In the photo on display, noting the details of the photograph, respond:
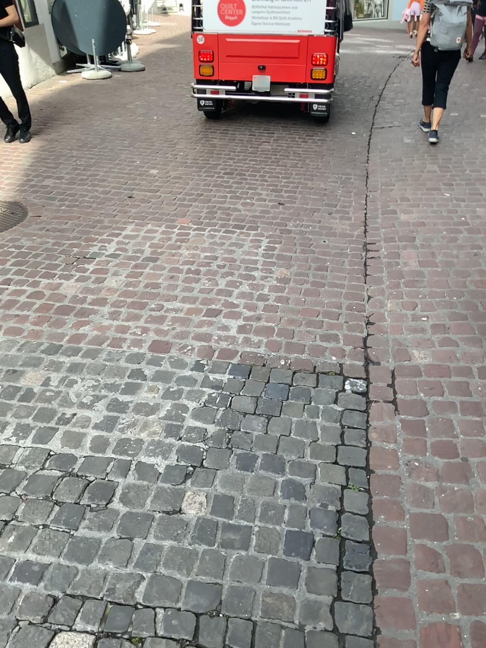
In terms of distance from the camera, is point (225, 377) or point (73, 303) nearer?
point (225, 377)

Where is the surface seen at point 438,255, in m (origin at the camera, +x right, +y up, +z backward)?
(1.21, 0.38, -3.31)

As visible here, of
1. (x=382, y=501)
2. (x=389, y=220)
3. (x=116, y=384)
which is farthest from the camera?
(x=389, y=220)

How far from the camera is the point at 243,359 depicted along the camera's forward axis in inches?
96.0

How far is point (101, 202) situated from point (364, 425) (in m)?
2.95

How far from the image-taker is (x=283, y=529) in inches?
66.1

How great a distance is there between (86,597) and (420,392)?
4.76 feet

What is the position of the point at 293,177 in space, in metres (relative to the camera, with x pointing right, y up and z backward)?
(0.45, 1.22, -4.70)

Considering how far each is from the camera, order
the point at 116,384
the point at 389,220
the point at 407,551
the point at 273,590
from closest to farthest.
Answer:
the point at 273,590
the point at 407,551
the point at 116,384
the point at 389,220

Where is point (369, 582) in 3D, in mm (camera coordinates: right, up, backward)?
(364, -755, -1533)

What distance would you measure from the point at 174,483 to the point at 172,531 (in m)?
0.19

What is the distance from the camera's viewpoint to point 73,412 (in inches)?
83.9

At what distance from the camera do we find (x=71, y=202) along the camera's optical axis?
4.21 meters

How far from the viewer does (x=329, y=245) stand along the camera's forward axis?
11.5 feet

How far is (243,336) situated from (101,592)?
1.35 metres

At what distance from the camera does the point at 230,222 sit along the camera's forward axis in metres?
3.83

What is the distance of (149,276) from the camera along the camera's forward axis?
3137 millimetres

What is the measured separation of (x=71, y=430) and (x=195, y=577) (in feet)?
2.59

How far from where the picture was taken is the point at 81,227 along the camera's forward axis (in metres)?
3.77

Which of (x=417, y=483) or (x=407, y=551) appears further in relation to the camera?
(x=417, y=483)

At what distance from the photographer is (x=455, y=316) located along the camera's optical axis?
8.84 feet

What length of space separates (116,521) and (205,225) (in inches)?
97.0

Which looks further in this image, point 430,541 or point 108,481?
point 108,481
